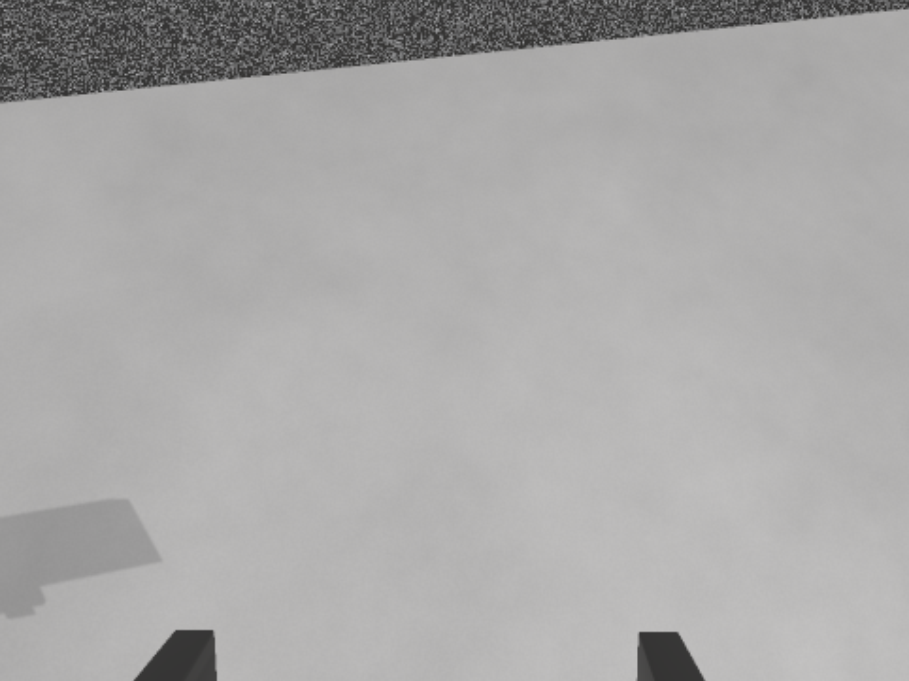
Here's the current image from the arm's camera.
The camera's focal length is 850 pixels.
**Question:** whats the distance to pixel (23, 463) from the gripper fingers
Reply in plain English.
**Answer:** 5.8 inches.

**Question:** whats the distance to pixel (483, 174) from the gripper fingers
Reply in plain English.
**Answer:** 7.7 inches.

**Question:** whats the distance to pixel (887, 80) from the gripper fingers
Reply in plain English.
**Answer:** 12.8 inches.

